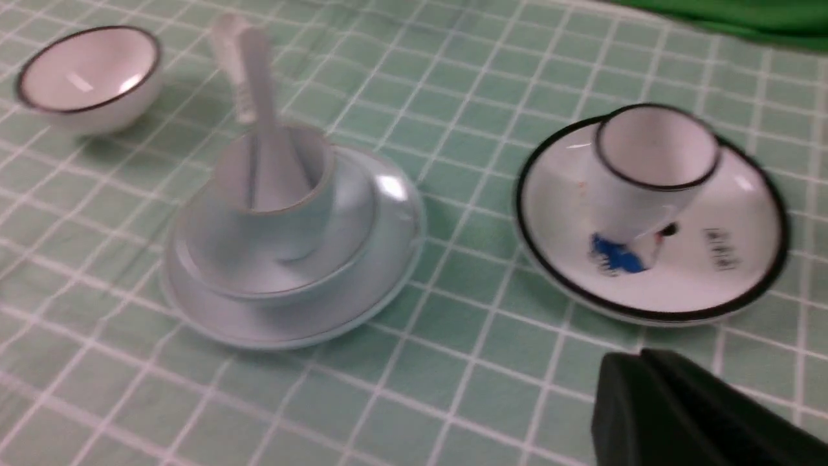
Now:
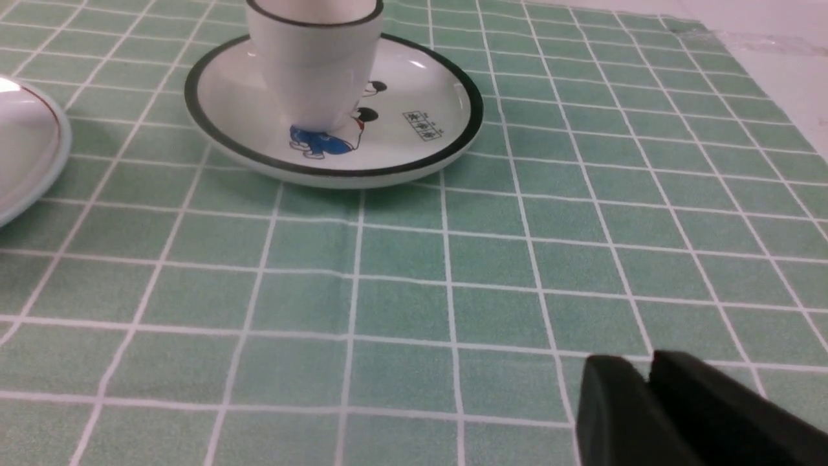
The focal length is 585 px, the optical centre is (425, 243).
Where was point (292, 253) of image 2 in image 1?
[574, 375]
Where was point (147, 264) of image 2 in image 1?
[463, 358]
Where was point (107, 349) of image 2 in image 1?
[431, 435]
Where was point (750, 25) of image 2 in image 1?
out of view
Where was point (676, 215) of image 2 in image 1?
out of view
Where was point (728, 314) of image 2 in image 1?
out of view
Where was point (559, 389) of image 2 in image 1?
out of view
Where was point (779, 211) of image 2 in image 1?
out of view
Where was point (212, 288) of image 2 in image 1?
[508, 395]
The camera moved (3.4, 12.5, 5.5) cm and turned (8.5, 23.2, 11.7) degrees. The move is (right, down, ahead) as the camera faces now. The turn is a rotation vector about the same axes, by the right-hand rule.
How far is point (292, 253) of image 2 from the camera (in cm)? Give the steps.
In image 1: (574, 375)
Lens distortion: small
With the camera's turn undone = (574, 375) rotated by (-8.5, -23.2, -11.7) degrees = (369, 456)
Shift in y = 456 − 253 = 203 px
Pixels from centre = 456 − 243 = 213 px
Depth = (focal length × move down − pixels from centre × move ahead) / shift = (585 × 12.5 − 213 × 5.5) / 203 = (7312.5 − 1171.5) / 203 = 6141 / 203 = 30.3 cm
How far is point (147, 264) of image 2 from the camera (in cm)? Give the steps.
In image 1: (463, 358)
Lens distortion: small
With the camera's turn undone = (463, 358) rotated by (-8.5, -23.2, -11.7) degrees = (251, 475)
Shift in y = 475 − 264 = 211 px
Pixels from centre = 475 − 243 = 232 px
Depth = (focal length × move down − pixels from centre × move ahead) / shift = (585 × 12.5 − 232 × 5.5) / 211 = (7312.5 − 1276) / 211 = 6036.5 / 211 = 28.6 cm
